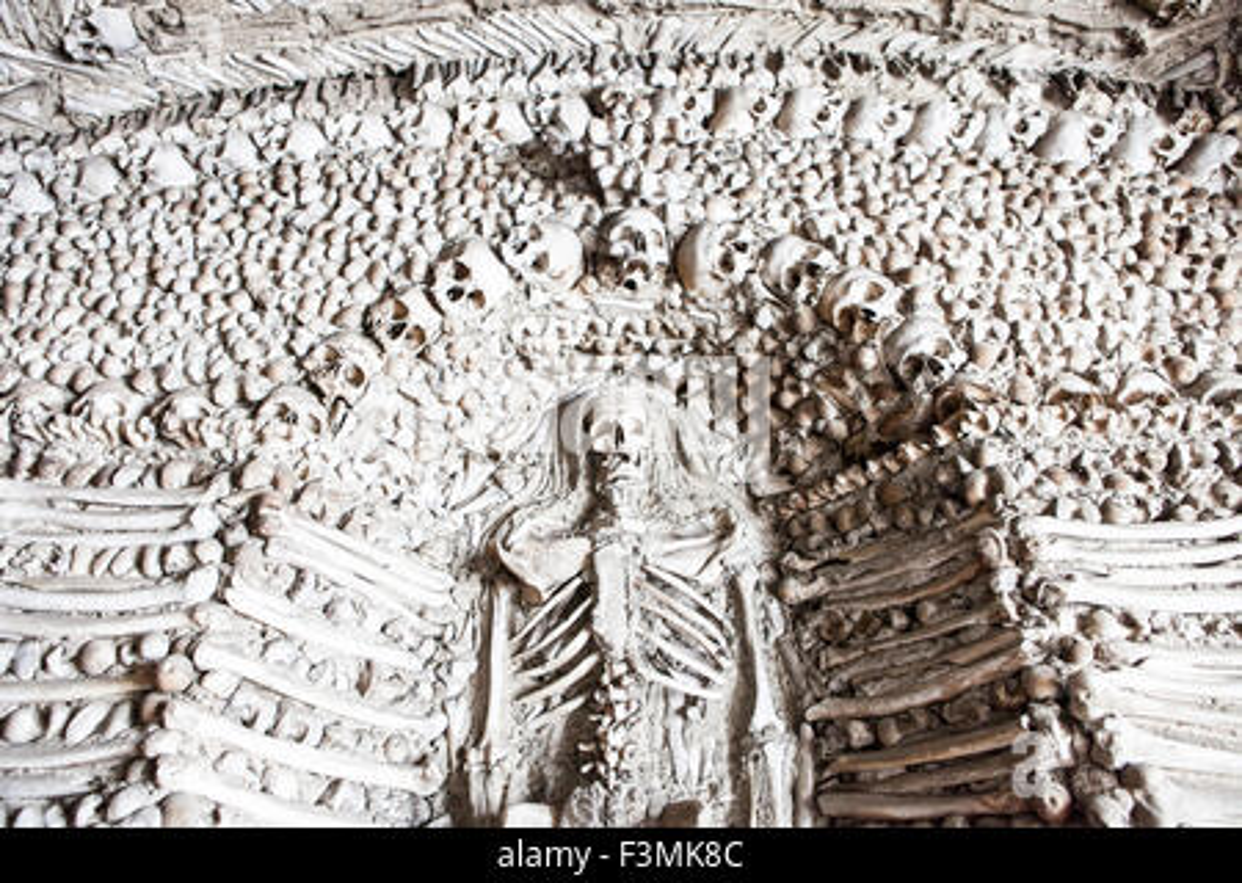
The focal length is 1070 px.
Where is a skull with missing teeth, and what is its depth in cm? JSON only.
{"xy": [633, 249], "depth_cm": 185.6}
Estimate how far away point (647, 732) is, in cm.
161.4
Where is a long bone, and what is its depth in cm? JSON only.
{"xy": [299, 751], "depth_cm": 152.4}
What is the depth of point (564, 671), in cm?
168.8
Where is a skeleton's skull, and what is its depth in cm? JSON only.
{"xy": [619, 448], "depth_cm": 184.2}
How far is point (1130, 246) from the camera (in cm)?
192.3
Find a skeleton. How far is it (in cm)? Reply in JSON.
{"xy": [627, 624], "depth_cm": 168.2}
